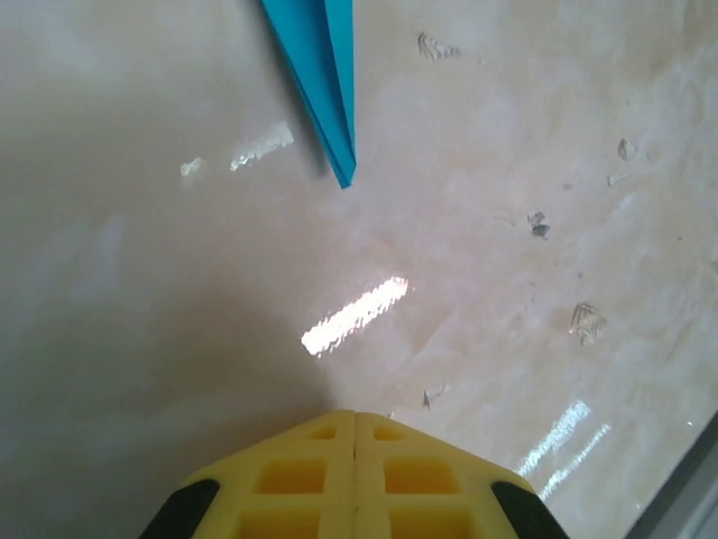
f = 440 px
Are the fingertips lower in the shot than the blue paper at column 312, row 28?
Yes.

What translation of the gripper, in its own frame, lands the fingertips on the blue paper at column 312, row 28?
The gripper should go 0.3 inches left, 3.0 inches up and 0.8 inches forward.

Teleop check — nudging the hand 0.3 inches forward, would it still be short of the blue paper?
Yes

